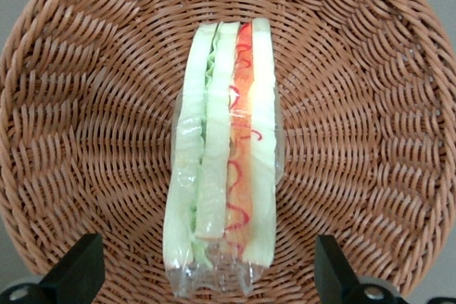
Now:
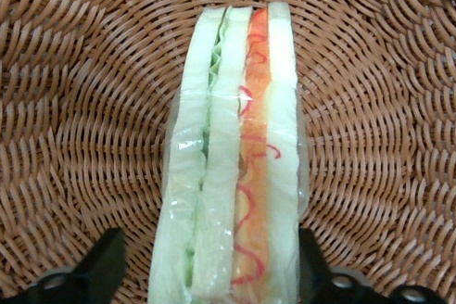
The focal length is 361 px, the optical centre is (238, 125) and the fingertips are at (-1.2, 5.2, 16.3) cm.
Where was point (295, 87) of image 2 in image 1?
[274, 86]
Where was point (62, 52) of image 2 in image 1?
[82, 62]
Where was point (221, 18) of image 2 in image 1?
[214, 31]
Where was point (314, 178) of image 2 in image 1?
[295, 163]
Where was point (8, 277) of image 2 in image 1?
[40, 250]
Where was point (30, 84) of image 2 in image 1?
[56, 89]
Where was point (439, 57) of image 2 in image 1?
[393, 60]
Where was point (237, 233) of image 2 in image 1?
[228, 194]
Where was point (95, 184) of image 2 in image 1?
[109, 174]
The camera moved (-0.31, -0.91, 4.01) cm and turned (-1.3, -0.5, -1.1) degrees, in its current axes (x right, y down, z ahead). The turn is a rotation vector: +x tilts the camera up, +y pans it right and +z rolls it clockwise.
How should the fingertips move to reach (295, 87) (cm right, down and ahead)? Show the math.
In image 1: (274, 86)
Lens distortion: small
Corrected for the turn = (274, 86) rotated by (1.3, 0.5, 1.1) degrees = (278, 78)
Parallax in x = 278 − 295 = -17 px
Pixels from centre = 278 − 238 = 40 px
Depth = (focal length × move right − pixels from centre × move ahead) ÷ parallax = (361 × (-0.31) − 40 × 4.01) ÷ (-17) = (-111.91 − 160.4) ÷ (-17) = -272.31 ÷ (-17) = 16.0 cm
Right of the camera = (x − centre x) × depth ÷ focal length = (295 − 238) × 16.0 ÷ 361 = 2.5 cm
Down from the camera = (y − centre y) × depth ÷ focal length = (87 − 125) × 16.0 ÷ 361 = -1.7 cm
From the fingertips = (right, down, depth) − fingertips = (2.5, -1.7, 16.0) − (-1.2, 5.2, 16.3) = (3.7, -6.9, -0.3) cm
Between the fingers? no
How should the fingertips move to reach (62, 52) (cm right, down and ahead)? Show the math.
In image 1: (82, 62)
Lens distortion: small
Corrected for the turn = (82, 62) rotated by (1.3, 0.5, 1.1) degrees = (86, 51)
Parallax in x = 86 − 62 = 24 px
Pixels from centre = 86 − 238 = -152 px
Depth = (focal length × move right − pixels from centre × move ahead) ÷ parallax = (361 × (-0.31) − (-152) × 4.01) ÷ 24 = (-111.91 − (-609.52)) ÷ 24 = 497.61 ÷ 24 = 20.7 cm
Right of the camera = (x − centre x) × depth ÷ focal length = (62 − 238) × 20.7 ÷ 361 = -10.1 cm
Down from the camera = (y − centre y) × depth ÷ focal length = (52 − 125) × 20.7 ÷ 361 = -4.2 cm
From the fingertips = (right, down, depth) − fingertips = (-10.1, -4.2, 20.7) − (-1.2, 5.2, 16.3) = (-8.9, -9.4, 4.4) cm
Between the fingers? no
